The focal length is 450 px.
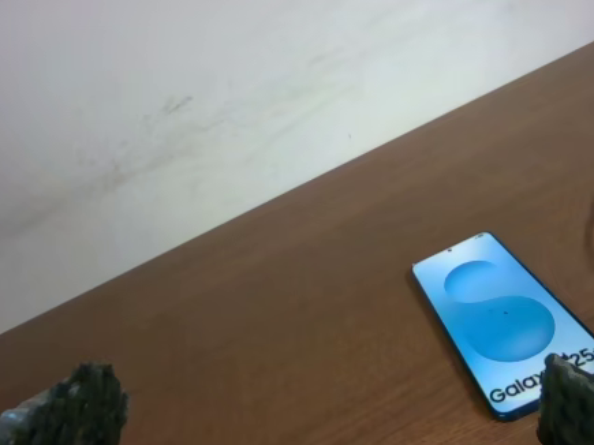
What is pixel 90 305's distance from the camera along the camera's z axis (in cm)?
62.0

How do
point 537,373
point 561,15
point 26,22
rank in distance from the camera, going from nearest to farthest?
point 537,373, point 26,22, point 561,15

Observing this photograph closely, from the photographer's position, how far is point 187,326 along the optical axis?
0.469 m

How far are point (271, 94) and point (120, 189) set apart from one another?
0.234 metres

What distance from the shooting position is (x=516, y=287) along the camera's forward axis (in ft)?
0.994

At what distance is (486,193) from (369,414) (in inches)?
9.98

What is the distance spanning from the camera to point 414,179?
1.679 feet

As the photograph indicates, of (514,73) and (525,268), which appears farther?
(514,73)

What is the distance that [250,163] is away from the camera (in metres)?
0.616

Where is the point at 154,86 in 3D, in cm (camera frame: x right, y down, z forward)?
(-17.3, -16.6, 56.0)

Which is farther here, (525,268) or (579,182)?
(579,182)

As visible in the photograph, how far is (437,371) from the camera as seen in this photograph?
0.288m

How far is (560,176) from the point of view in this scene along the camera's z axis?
0.396 m

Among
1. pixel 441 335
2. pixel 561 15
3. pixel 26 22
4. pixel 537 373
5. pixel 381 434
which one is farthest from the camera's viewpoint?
pixel 561 15

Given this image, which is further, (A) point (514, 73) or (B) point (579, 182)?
(A) point (514, 73)

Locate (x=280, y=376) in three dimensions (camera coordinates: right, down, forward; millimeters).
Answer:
(-13, 121, 350)

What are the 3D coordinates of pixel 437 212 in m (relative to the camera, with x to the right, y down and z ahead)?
(0.142, -0.010, 0.438)

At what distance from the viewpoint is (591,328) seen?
10.27 inches

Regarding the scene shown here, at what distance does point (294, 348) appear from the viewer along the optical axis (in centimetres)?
37.0

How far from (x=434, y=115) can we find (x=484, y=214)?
26.8cm

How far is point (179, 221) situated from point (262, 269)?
0.195 m

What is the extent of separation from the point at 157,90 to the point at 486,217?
0.414 m

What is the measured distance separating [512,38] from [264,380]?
21.78 inches
